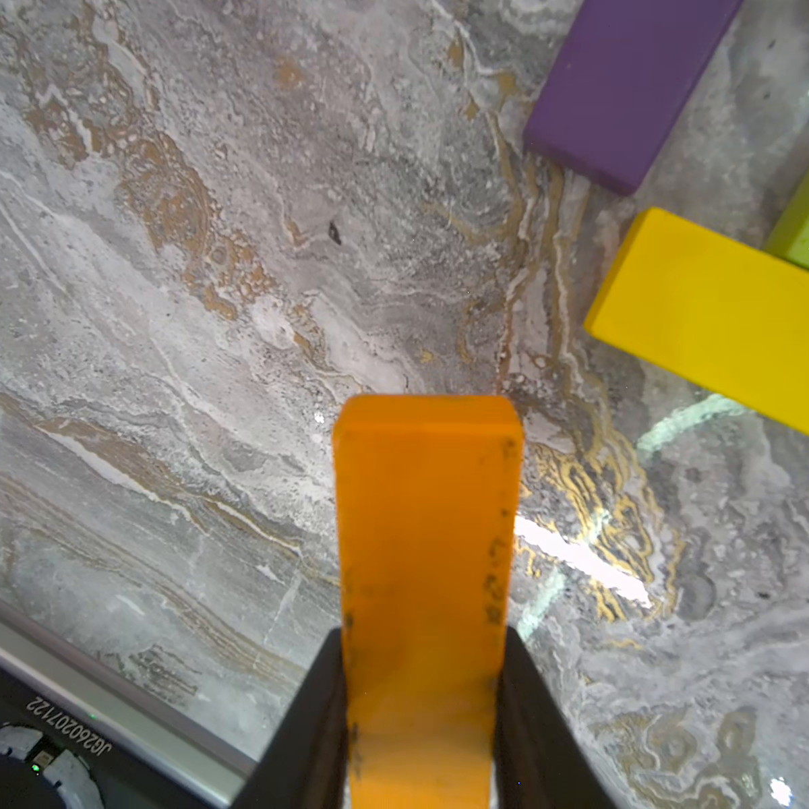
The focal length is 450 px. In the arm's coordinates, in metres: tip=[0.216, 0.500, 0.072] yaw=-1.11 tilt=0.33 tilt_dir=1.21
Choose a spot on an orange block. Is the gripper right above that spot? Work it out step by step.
Orange block: pixel (424, 518)
Going straight down, the gripper lands at: (419, 655)
Offset right in the image: about 0.004 m
Offset up in the image: about 0.038 m
Image right, in the arm's axes = (cos(yaw), sin(yaw)) = (cos(-1.11), sin(-1.11)) = (0.445, -0.896)
Image up, in the arm's axes = (-sin(yaw), cos(yaw)) = (0.896, 0.445)
Move = offset right * image right + offset up * image up = 0.004 * (0.445, -0.896) + 0.038 * (0.896, 0.445) = (0.036, 0.013) m
Target = tip + move = (0.216, 0.500) + (0.036, 0.013) = (0.252, 0.513) m
Distance to move = sqrt(0.036^2 + 0.013^2) = 0.038 m
Lined up (within 0.02 m)? 0.038 >= 0.02, so no
